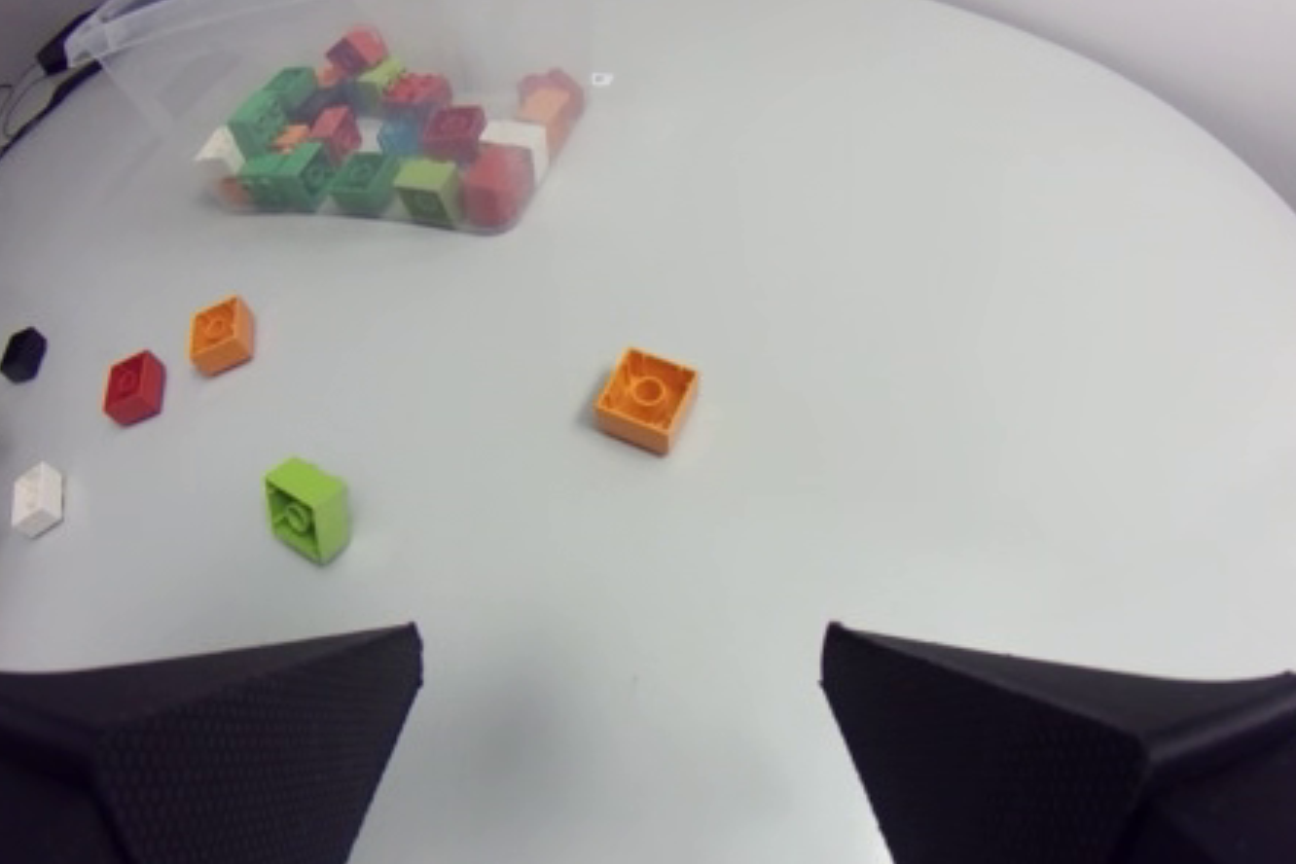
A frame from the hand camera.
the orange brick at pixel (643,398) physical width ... 3.5 centimetres
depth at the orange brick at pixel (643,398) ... 27.3 centimetres
